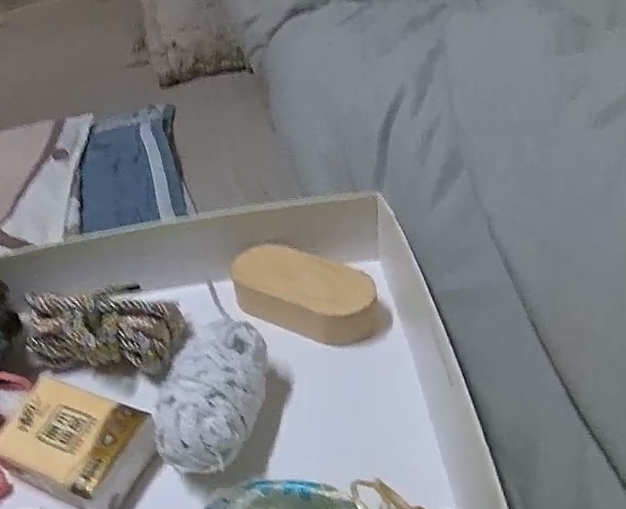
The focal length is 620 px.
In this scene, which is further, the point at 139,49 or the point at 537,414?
the point at 139,49

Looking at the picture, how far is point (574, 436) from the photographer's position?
0.222 metres

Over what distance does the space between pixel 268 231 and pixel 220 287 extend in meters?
0.047

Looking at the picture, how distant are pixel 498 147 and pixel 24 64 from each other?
30.60 inches

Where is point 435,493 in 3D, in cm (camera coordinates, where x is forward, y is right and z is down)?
(26.8, 5.9, 10.9)

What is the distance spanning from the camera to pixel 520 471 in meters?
0.238

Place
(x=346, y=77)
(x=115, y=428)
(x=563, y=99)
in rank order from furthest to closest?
(x=346, y=77), (x=563, y=99), (x=115, y=428)

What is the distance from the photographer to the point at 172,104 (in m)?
0.680

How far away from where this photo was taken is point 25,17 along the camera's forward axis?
1006mm

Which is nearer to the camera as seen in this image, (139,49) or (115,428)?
(115,428)

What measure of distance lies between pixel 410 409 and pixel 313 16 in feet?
1.264

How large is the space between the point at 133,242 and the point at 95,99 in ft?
1.390

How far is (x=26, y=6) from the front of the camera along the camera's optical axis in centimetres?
103.1

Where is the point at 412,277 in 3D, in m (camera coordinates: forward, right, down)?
(0.328, 0.053, 0.011)

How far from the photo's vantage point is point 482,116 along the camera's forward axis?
34.0 cm

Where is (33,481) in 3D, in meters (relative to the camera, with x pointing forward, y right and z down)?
(0.269, -0.138, 0.109)

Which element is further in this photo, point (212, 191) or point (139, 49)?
point (139, 49)

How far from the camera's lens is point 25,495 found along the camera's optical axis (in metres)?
0.274

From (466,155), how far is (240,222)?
14.2 centimetres

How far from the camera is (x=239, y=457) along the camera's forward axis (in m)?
0.289

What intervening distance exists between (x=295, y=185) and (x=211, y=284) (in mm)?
158

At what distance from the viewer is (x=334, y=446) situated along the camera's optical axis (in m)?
0.292

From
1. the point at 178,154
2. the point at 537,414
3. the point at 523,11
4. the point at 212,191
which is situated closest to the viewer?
the point at 537,414
